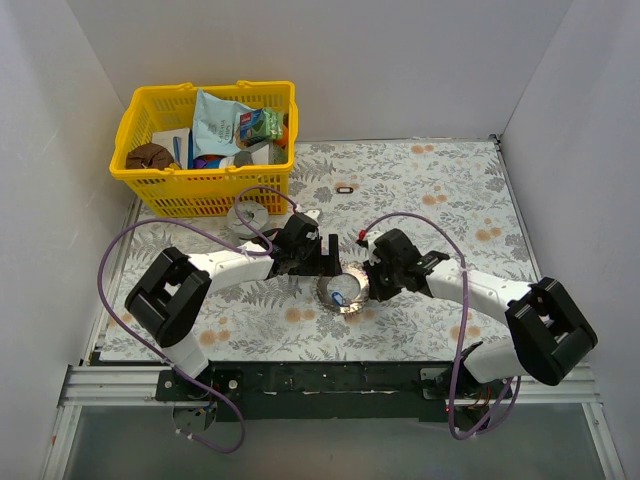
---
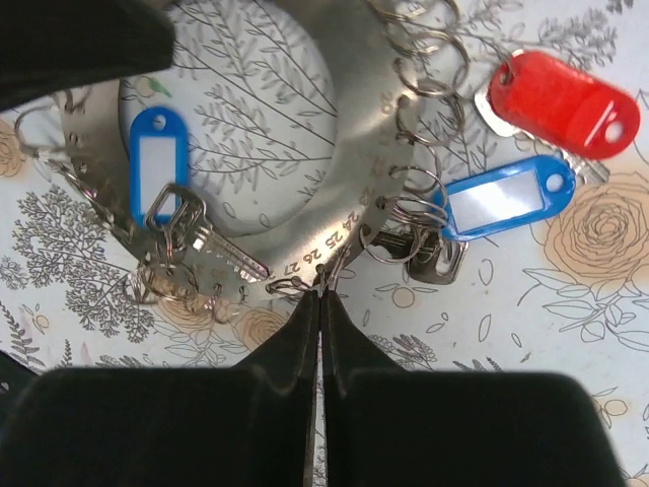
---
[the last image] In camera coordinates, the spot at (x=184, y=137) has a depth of 0.155 m.
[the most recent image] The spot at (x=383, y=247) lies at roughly 0.157 m from the camera.
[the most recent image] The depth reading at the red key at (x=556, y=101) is 0.124 m.
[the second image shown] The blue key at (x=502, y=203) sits 0.140 m from the camera.
